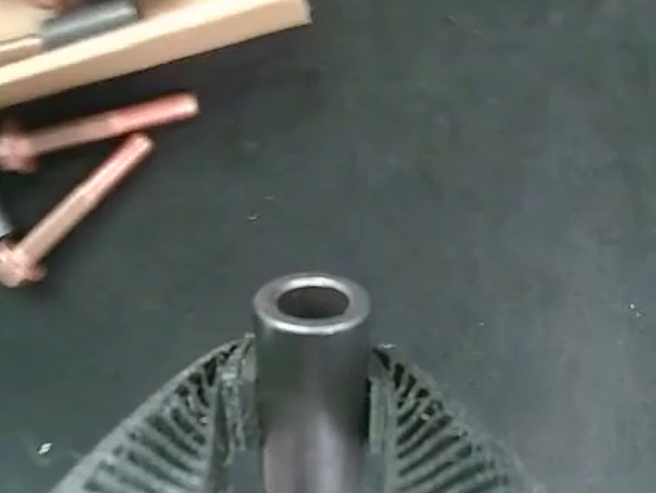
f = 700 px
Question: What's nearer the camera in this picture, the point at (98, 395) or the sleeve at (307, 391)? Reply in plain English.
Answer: Measured from the camera, the closer of the point at (98, 395) and the sleeve at (307, 391) is the sleeve at (307, 391).

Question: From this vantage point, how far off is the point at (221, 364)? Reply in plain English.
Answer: The scene depth at the point at (221, 364) is 123 millimetres.

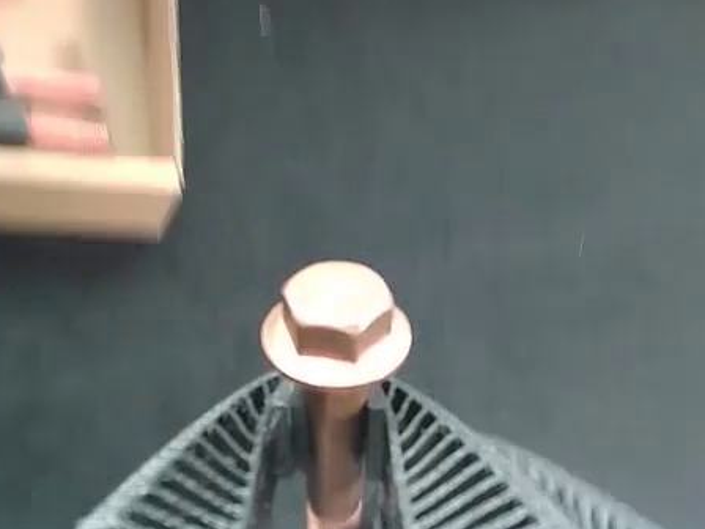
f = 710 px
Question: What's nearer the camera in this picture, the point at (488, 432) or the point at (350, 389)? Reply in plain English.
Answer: Measured from the camera, the closer of the point at (488, 432) and the point at (350, 389) is the point at (350, 389).

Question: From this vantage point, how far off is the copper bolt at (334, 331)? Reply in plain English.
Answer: The scene depth at the copper bolt at (334, 331) is 105 millimetres.

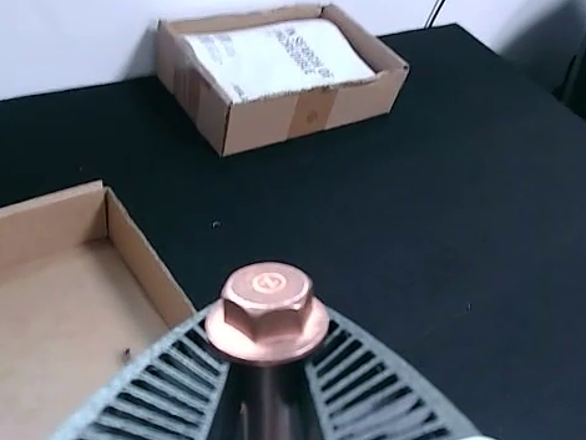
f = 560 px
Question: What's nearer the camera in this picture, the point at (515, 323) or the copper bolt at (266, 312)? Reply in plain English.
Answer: Measured from the camera, the closer of the point at (515, 323) and the copper bolt at (266, 312) is the copper bolt at (266, 312).

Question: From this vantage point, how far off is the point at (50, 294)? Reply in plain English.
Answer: The scene depth at the point at (50, 294) is 389 millimetres.

